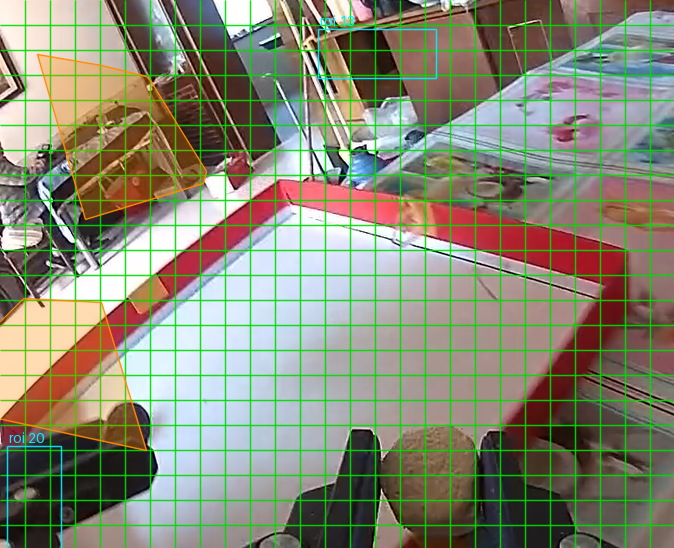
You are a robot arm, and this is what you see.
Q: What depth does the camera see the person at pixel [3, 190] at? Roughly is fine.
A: 3.1 m, roughly.
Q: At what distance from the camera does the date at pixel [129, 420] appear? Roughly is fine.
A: 0.2 m.
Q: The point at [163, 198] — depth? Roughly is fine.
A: That's 4.1 m.
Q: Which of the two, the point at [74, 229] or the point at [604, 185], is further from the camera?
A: My answer is the point at [74, 229].
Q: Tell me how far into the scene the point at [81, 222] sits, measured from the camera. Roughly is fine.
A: The camera is 3.7 m from the point at [81, 222].
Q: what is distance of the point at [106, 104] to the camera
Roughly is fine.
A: The point at [106, 104] sits about 4.6 m away.
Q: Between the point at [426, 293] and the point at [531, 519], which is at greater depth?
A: the point at [426, 293]
